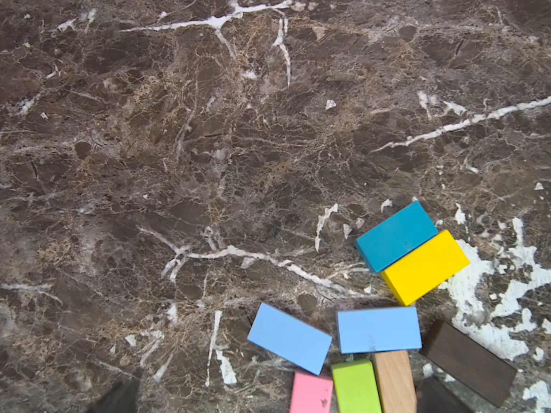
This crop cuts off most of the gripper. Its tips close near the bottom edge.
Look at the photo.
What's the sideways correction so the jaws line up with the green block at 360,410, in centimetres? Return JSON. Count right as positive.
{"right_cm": 6.1}
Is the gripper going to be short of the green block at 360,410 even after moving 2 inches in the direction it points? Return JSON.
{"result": true}
